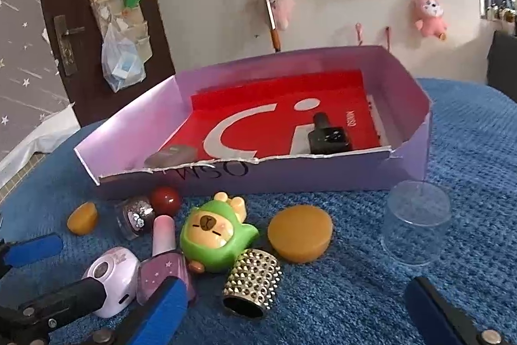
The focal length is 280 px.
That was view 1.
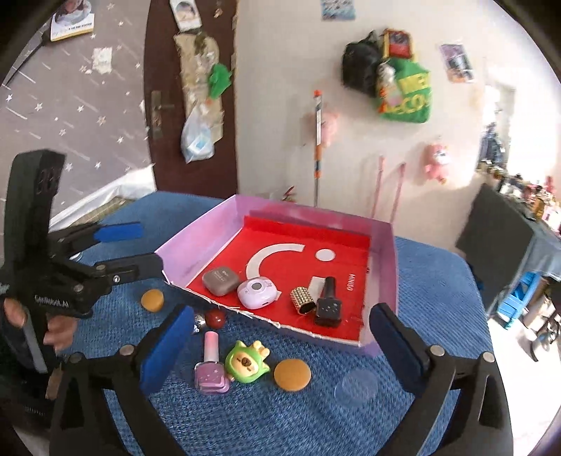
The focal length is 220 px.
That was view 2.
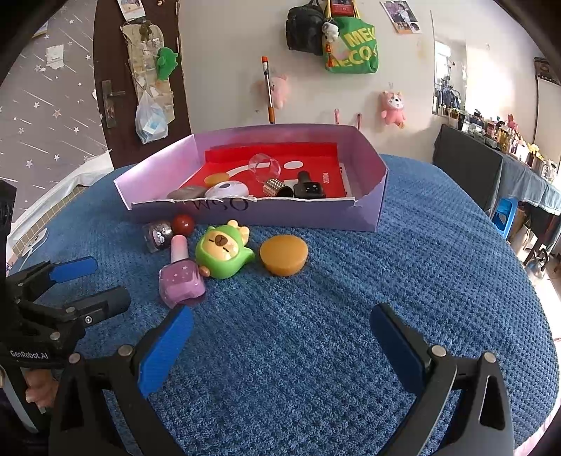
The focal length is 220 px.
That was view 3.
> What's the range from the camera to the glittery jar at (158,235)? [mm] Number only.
194
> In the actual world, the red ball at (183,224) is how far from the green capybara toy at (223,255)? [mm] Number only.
82
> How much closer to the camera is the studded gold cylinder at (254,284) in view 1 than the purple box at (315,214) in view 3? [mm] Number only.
71
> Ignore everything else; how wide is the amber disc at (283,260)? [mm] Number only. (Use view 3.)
37
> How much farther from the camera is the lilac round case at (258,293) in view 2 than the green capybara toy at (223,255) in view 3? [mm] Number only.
119
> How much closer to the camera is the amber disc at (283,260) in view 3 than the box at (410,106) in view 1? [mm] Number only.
41
